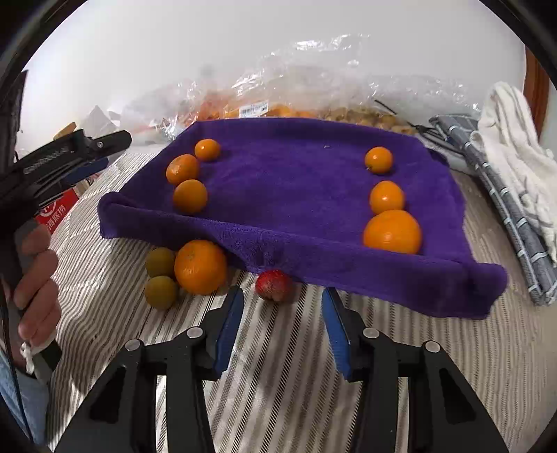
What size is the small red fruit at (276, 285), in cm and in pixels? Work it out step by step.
Physical size ≈ 2.2 cm
Edges: (258, 278), (290, 292)
Size in pixels = √((290 - 258)² + (292 - 278)²) = 35 px
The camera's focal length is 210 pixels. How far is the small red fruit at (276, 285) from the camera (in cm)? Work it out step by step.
Depth = focal length · physical size / size in pixels = 210 · 2.2 / 35 = 13.2 cm
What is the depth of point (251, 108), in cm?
32.8
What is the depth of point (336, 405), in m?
0.093
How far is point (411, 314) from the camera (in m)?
0.124
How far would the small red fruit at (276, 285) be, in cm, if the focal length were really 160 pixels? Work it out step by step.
Depth = focal length · physical size / size in pixels = 160 · 2.2 / 35 = 10.1 cm
